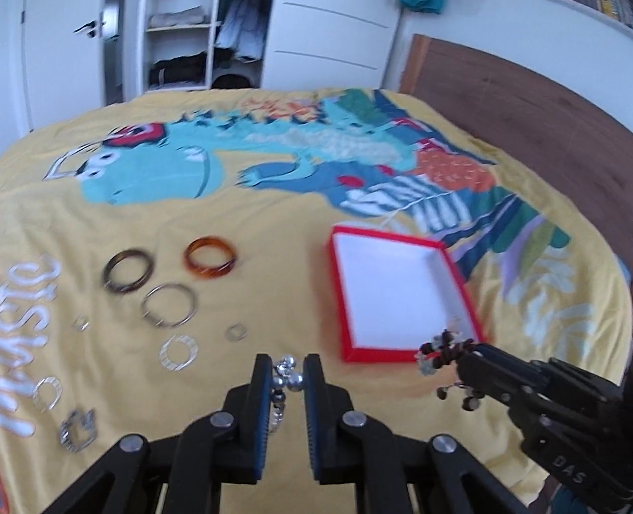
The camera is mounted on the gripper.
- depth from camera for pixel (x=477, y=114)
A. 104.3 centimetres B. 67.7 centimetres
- A
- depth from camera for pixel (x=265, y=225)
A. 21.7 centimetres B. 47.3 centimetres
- B
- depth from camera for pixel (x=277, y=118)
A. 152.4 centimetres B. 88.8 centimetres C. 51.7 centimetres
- B
